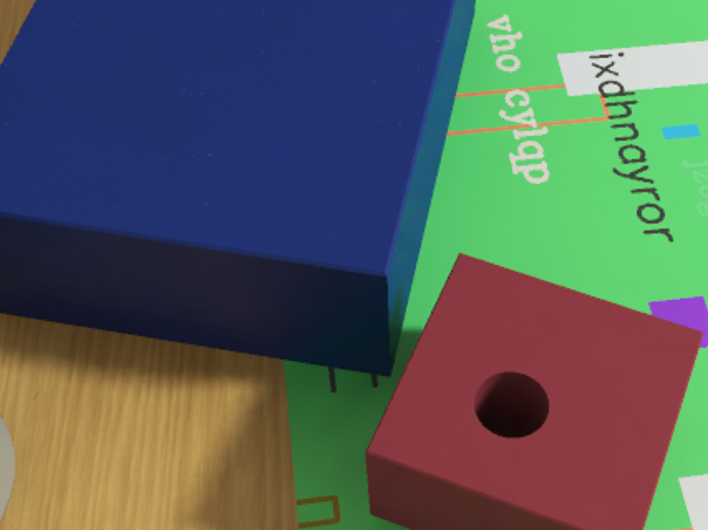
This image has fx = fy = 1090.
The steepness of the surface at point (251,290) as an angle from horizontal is 90 degrees.
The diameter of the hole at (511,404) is 1.8 cm.
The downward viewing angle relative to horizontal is 54 degrees.
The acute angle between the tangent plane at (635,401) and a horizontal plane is 0 degrees.
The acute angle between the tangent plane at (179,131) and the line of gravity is 90 degrees.
